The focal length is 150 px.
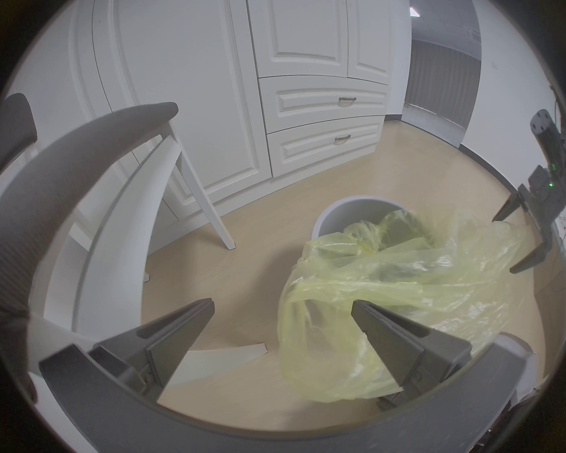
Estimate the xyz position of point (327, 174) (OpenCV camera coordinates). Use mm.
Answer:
(229, -268, 743)

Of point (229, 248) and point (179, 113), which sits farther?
point (229, 248)

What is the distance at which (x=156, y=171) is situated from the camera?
5.61 inches

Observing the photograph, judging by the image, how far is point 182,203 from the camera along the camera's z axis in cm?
47.0

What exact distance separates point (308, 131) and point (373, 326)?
644 millimetres

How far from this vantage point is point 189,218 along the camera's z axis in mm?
529

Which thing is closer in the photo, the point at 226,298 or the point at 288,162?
the point at 226,298

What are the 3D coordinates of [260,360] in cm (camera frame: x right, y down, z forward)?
(-5.4, 32.4, 29.3)

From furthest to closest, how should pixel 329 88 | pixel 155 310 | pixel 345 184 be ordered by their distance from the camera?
pixel 345 184
pixel 329 88
pixel 155 310

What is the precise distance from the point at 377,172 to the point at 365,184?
6.28 inches

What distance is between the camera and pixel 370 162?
2.637 feet

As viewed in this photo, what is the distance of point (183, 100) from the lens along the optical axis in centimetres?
27.9

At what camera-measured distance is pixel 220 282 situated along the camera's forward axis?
0.439m

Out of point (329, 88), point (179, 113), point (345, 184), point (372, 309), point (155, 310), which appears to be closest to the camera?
point (372, 309)

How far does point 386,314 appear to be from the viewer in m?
0.064

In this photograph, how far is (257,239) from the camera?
0.530 meters

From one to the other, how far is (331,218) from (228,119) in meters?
0.407

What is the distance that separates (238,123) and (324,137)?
381mm

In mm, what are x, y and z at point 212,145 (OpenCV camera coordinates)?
(-215, -246, 407)

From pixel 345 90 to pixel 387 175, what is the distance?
1.600ft

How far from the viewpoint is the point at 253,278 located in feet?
1.444

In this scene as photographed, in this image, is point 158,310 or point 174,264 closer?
point 158,310

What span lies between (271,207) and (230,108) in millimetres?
386
